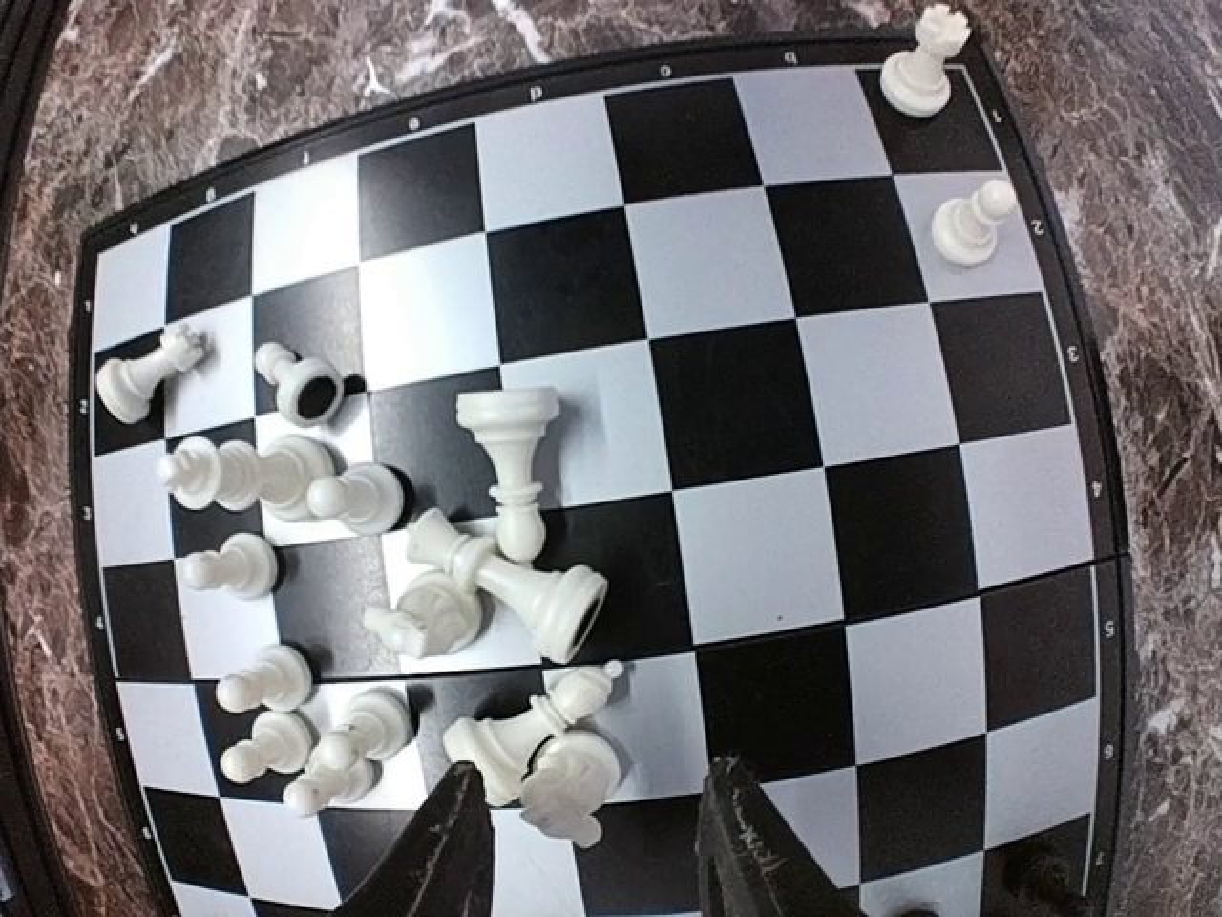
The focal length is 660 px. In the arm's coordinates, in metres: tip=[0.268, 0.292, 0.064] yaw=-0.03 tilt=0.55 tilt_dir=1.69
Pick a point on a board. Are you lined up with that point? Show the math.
Board: at (829, 453)
Going straight down, the gripper lands at: (612, 727)
Error right in the image: about 0.045 m
Error up in the image: about 0.056 m
Image right, in the arm's axes = (cos(yaw), sin(yaw)) = (cos(-0.03), sin(-0.03)) = (1.000, -0.030)
Image up, in the arm's axes = (-sin(yaw), cos(yaw)) = (0.030, 1.000)
Move = error right * image right + error up * image up = 0.045 * (1.000, -0.030) + 0.056 * (0.030, 1.000) = (0.047, 0.055) m
Target = tip + move = (0.268, 0.292) + (0.047, 0.055) = (0.315, 0.347) m
Distance to move = sqrt(0.047^2 + 0.055^2) = 0.072 m
Lined up (within 0.02 m)? 0.072 >= 0.02, so no
